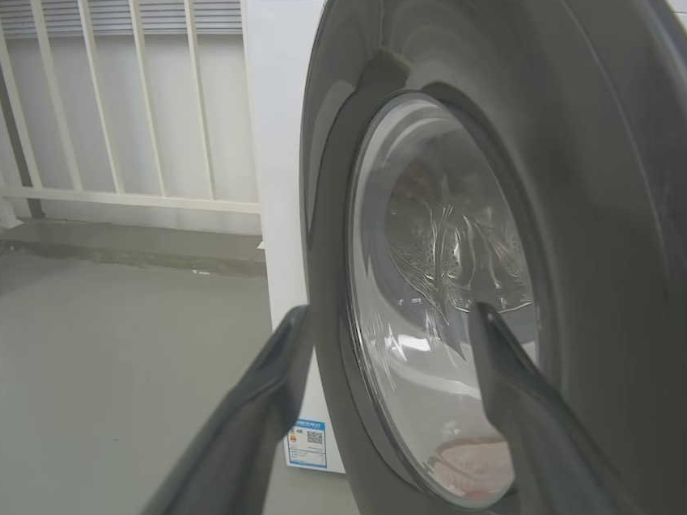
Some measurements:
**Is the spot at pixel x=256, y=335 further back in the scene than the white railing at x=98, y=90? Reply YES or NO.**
NO.

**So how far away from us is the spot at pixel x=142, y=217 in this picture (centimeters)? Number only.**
154.2

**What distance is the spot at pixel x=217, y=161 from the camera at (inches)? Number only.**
51.8

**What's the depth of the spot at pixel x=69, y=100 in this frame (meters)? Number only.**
1.347

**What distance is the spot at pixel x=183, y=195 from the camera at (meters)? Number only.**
1.415

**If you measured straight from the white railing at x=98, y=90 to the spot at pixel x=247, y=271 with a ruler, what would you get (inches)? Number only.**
28.8

